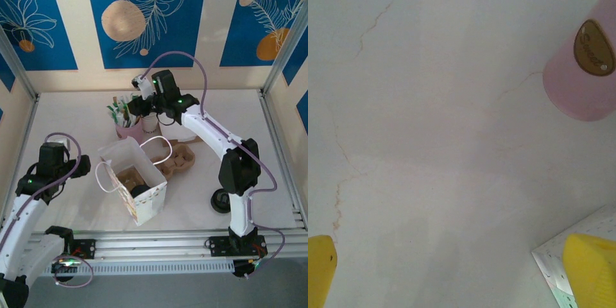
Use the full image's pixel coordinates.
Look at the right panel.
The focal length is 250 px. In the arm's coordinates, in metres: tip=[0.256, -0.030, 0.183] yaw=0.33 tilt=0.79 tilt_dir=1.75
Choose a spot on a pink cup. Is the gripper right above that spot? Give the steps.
Pink cup: at (598, 64)
Where the gripper would land: (425, 242)
Offset right in the picture ≈ 0.158 m
Offset up in the picture ≈ 0.159 m
Picture right, in the arm's axes = (cos(yaw), sin(yaw)) = (cos(0.33), sin(0.33)) = (0.946, 0.324)
Picture up, in the arm's axes = (-sin(yaw), cos(yaw)) = (-0.324, 0.946)
Move = offset right × picture right + offset up × picture up = 0.158 × (0.946, 0.324) + 0.159 × (-0.324, 0.946) = (0.098, 0.202) m
Goal = tip + move = (0.256, -0.030) + (0.098, 0.202) = (0.354, 0.172) m
Distance to move = √(0.098² + 0.202²) = 0.225 m
Lined up (within 0.02 m)? 0.225 ≥ 0.02, so no
